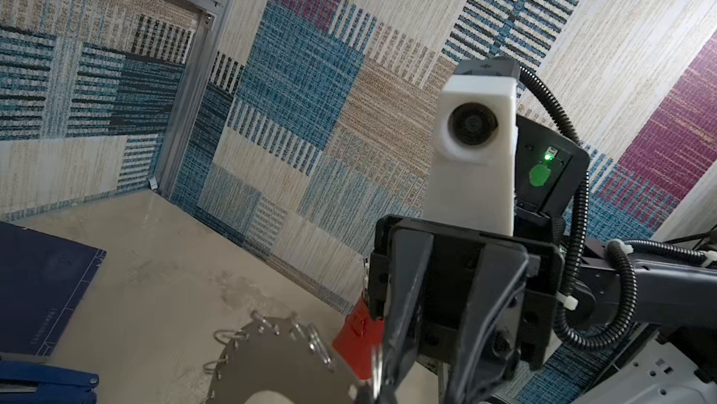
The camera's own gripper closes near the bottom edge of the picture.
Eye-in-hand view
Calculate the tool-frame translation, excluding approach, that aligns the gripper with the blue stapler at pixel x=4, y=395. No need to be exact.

Left 13 inches, down 7 inches.

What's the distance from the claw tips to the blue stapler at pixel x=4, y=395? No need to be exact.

16 inches.

